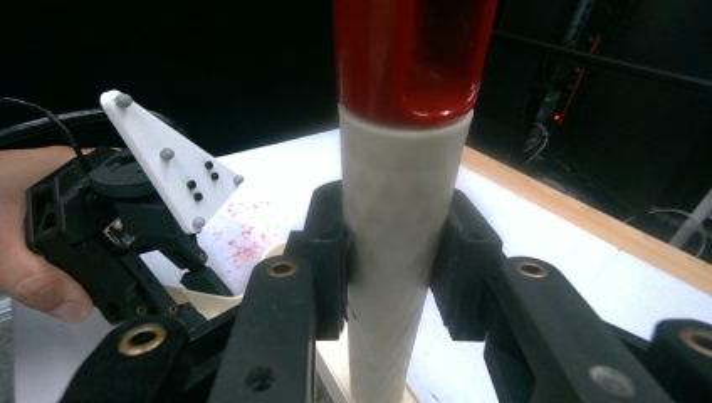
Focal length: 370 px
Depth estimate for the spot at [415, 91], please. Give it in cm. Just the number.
6.0
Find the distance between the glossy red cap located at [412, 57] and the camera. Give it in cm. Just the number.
5.7
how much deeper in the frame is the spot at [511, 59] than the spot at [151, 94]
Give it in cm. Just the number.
51.2
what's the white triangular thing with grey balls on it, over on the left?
It's a flat white plate with grey ball-shaped markers, mounted on a black hand-held device.
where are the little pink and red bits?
They're scattered on top of the white table.
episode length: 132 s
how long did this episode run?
The episode ran for 132 s.
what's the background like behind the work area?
dark, mostly black, with some cables
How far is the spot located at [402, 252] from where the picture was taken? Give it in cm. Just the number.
8.1
